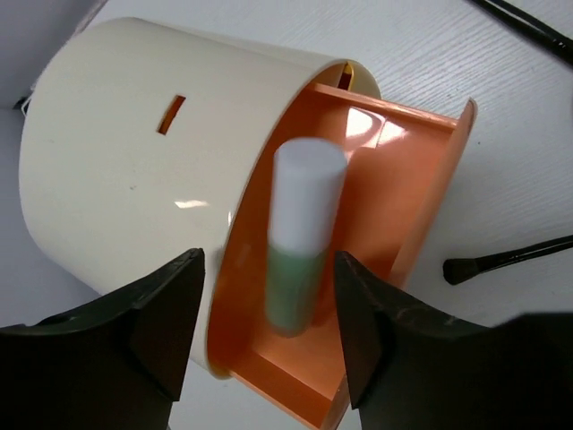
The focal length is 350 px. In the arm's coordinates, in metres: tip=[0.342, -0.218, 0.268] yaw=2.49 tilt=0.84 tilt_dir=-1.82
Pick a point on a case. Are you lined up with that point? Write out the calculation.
Case: at (158, 123)
Where the gripper would land if it went straight down: (371, 206)
Offset right in the picture ≈ -0.067 m
Offset up in the picture ≈ 0.060 m
Picture right, in the arm's axes = (cos(yaw), sin(yaw)) = (cos(2.49), sin(2.49)) = (-0.795, 0.606)
Picture up, in the arm's axes = (-sin(yaw), cos(yaw)) = (-0.606, -0.795)
Move = offset right * picture right + offset up * picture up = -0.067 * (-0.795, 0.606) + 0.060 * (-0.606, -0.795) = (0.017, -0.088) m
New position = tip + move = (0.342, -0.218) + (0.017, -0.088) = (0.359, -0.306) m
Length of the move = sqrt(0.017^2 + (-0.088)^2) = 0.090 m
Lined up (within 0.02 m)? 0.090 >= 0.02, so no
